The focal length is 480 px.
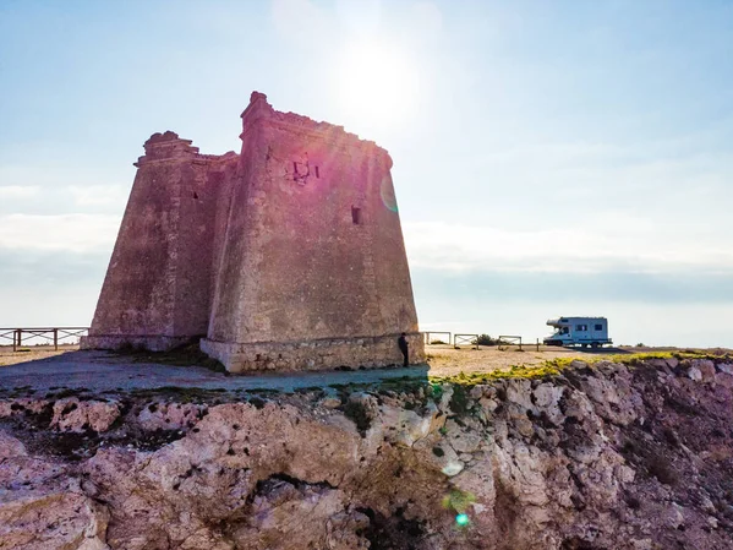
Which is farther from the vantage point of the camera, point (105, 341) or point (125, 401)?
point (105, 341)

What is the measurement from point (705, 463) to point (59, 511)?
19.8m

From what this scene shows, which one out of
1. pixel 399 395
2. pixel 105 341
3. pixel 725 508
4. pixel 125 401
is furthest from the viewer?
pixel 105 341

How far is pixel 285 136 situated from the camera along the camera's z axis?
17689mm

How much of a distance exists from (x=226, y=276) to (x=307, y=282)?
2929mm

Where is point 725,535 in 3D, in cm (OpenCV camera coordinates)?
(1052, 765, 1411)

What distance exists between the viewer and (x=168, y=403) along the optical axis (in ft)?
33.6

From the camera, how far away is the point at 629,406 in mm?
17930

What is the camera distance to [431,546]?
10.7 metres

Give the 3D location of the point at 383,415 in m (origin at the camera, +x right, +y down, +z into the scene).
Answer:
(0.42, 3.47, 11.86)

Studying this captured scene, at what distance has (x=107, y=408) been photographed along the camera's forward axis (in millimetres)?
9834

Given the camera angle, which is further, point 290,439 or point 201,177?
point 201,177

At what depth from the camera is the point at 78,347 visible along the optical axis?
22.3 meters

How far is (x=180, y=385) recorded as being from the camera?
1238 cm

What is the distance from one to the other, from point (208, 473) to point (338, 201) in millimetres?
11760

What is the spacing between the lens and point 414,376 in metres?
15.6

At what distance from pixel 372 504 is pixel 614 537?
7.04 meters

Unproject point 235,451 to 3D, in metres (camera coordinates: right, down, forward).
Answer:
(-2.70, 3.63, 9.92)

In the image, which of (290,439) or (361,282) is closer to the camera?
(290,439)

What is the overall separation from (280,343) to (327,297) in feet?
8.44

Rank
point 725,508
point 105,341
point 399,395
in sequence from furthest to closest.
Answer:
1. point 105,341
2. point 725,508
3. point 399,395

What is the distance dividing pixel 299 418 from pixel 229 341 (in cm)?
568

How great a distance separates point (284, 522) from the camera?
959 cm
